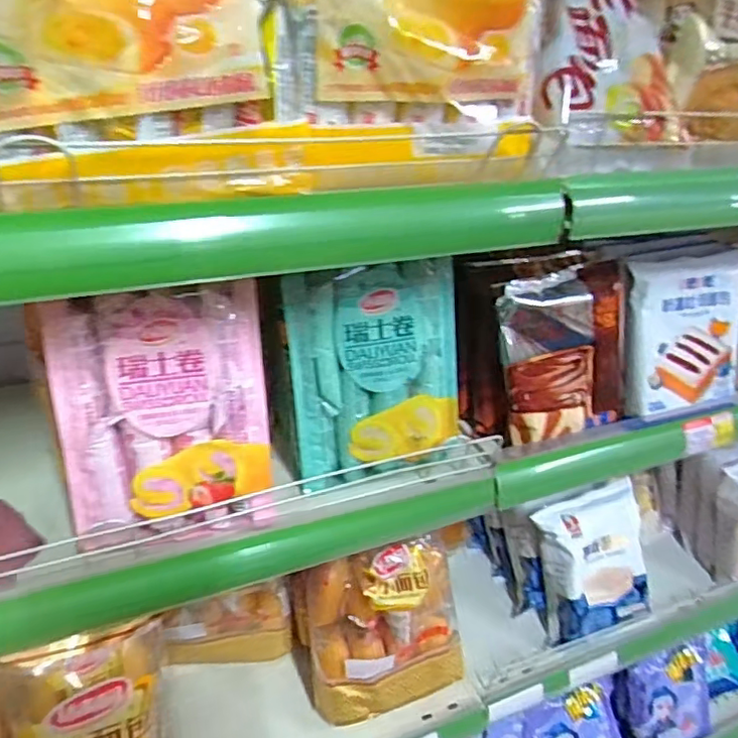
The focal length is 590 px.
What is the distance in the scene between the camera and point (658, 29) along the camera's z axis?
18.45 inches

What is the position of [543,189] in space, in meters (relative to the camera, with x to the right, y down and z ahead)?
(0.117, -0.120, 0.395)

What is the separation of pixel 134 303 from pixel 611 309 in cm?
40.3

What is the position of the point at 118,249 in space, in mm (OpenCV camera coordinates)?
(-142, -67, 334)

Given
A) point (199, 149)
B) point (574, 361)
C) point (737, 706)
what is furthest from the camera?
point (737, 706)

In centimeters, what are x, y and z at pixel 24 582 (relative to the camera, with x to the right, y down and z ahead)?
(-23.3, 14.4, 40.0)

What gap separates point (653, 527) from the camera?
0.845 metres

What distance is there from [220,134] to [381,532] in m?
0.564

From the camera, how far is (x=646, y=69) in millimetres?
427

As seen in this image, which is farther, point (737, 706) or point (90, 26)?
point (737, 706)

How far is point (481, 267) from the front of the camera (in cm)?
54.7

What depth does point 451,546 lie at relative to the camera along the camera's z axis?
0.804m

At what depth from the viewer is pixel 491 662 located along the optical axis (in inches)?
26.13

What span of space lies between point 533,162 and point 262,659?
564mm

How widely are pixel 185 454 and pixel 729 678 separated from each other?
1004 millimetres

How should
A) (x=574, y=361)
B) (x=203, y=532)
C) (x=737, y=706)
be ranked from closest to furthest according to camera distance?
1. (x=203, y=532)
2. (x=574, y=361)
3. (x=737, y=706)

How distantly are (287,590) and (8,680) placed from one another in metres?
0.285

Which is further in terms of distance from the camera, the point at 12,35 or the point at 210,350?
the point at 210,350

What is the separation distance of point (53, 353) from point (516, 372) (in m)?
0.357

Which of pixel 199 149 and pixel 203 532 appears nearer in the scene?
pixel 199 149

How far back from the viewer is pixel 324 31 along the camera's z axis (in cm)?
30.8

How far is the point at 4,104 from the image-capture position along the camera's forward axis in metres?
0.268

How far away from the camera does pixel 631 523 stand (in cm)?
69.2
